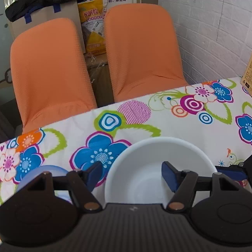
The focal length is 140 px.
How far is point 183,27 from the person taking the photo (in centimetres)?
68.6

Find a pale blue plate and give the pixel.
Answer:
(36, 175)

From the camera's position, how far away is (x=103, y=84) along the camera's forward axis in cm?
85.8

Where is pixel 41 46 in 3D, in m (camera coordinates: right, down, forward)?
(-0.352, -0.328, 0.454)

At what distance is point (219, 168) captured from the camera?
14.4cm

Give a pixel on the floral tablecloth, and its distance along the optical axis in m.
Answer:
[169,120], 0.233 m

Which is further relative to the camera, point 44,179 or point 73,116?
point 73,116

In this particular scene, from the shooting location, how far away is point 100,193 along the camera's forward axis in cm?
16.6

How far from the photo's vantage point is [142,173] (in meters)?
0.17

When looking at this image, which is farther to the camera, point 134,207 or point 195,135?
point 195,135

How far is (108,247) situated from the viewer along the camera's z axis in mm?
36

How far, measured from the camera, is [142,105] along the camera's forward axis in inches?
10.14

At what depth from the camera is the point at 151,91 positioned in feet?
2.14

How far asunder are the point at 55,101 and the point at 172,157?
618 millimetres

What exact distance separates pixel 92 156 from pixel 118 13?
24.11 inches

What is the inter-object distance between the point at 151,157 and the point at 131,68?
22.29 inches

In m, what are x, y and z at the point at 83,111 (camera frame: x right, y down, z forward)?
(-0.182, -0.061, 0.595)

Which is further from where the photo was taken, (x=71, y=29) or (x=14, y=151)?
(x=71, y=29)

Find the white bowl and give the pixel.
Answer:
[149,165]

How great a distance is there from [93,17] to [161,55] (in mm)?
525
